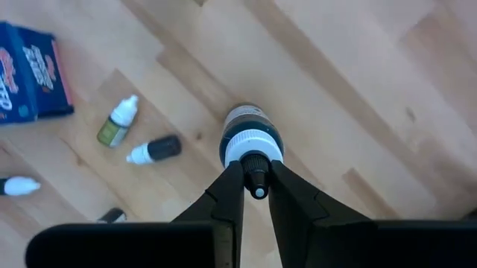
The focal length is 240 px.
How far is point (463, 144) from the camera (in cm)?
19.1
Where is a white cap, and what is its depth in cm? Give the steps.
Location: (139, 157)
Endpoints: (135, 147), (141, 165)
Size in pixels = sqrt((141 - 135)**2 + (165 - 147)**2) = 19 px
Actual size ~ 1.6 cm
Depth = focal length * actual size / size in pixels = 240 * 1.6 / 19 = 20.2 cm
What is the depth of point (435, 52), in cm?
18.2
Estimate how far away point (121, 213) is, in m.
0.232
